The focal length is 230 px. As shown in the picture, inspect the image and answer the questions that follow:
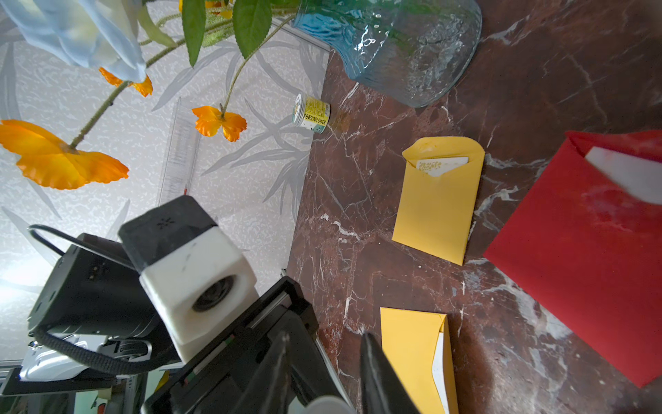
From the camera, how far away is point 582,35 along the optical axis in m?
0.183

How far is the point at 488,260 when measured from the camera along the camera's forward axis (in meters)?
0.220

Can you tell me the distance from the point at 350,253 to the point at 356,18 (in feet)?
1.085

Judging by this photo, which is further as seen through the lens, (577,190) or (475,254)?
(475,254)

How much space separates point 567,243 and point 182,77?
83.5cm

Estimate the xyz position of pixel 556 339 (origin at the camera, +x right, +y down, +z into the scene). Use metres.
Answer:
(0.171, 0.089, 0.170)

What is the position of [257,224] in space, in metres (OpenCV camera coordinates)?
(-0.223, 0.050, 0.785)

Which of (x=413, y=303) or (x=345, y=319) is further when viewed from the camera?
(x=345, y=319)

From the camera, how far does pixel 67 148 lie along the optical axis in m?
0.181

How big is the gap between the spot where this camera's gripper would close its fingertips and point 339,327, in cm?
37.6

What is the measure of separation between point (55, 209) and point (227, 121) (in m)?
0.615

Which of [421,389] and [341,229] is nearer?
[421,389]

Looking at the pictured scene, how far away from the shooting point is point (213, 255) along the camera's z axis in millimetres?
88

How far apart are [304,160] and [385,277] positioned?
0.547 meters

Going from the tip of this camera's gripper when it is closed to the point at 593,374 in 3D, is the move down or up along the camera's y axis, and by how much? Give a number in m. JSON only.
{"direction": "down", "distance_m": 0.050}

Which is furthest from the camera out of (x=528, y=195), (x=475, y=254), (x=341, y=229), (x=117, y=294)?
(x=341, y=229)

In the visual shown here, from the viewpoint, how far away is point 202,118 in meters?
0.323

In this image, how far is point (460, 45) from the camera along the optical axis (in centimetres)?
26.1

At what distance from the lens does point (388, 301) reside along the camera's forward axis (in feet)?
1.088

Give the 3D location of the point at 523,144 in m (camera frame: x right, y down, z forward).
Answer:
(0.180, -0.053, 0.208)

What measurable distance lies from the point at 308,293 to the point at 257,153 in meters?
0.438

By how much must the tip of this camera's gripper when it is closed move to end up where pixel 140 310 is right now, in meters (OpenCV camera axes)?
(-0.123, 0.013, 0.061)

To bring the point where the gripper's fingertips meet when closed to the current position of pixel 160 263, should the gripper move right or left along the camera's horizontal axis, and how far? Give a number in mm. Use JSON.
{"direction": "left", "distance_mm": 58}

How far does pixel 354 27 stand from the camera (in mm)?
246

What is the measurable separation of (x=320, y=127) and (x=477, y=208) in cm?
50.2

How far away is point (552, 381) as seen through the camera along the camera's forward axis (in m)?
0.169

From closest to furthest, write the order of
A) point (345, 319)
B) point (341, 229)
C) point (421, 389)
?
point (421, 389) → point (345, 319) → point (341, 229)
